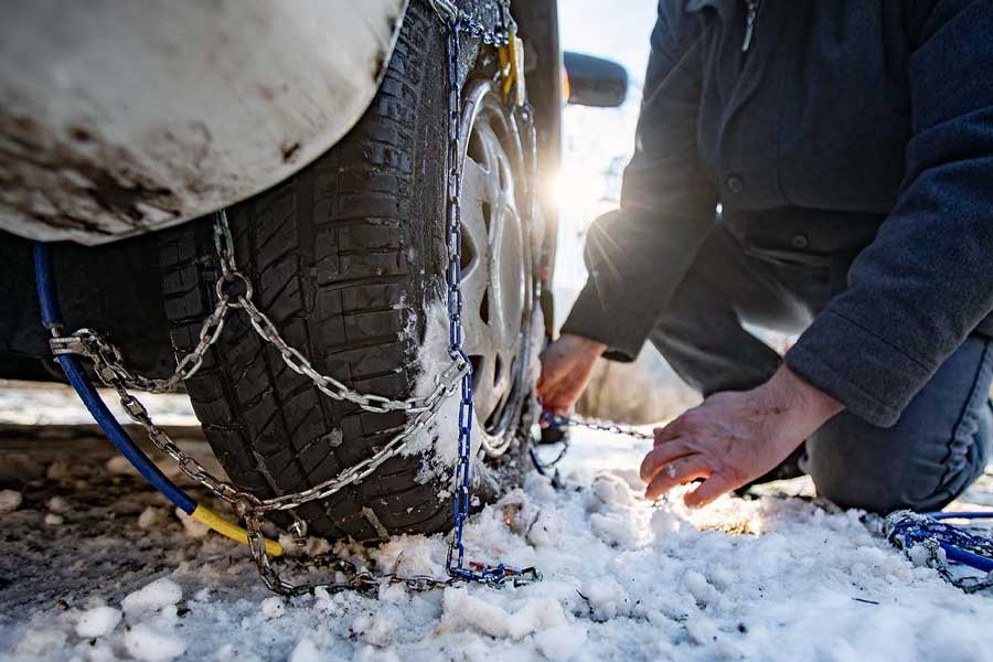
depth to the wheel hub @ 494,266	80cm
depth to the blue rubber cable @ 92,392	58cm
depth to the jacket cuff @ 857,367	75cm
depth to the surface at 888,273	75cm
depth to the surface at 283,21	44cm
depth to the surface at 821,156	95cm
